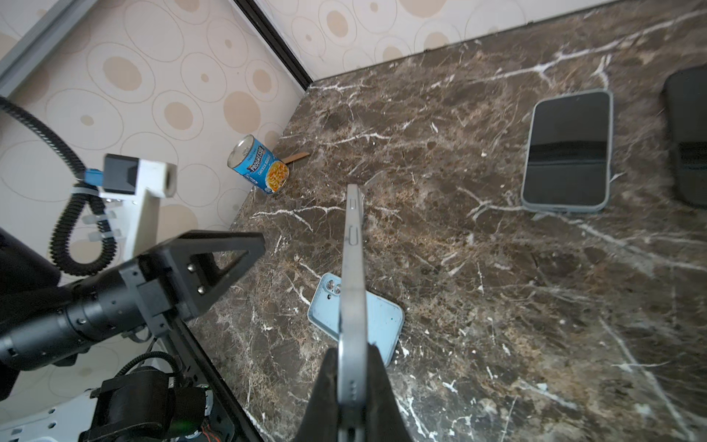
Give me the depth of the case at pixel [382, 321].

32.5 centimeters

What distance is there between the surface at [229, 369] and the case at pixel [382, 321]?

30.8 centimeters

How far is the surface at [440, 368] away from the surface at [640, 210]?

24.4 centimeters

How far into the scene is the surface at [640, 210], counting from the camera?

23.7 centimeters

How far is the surface at [621, 78] located from the surface at [393, 365]?

42.3 centimeters

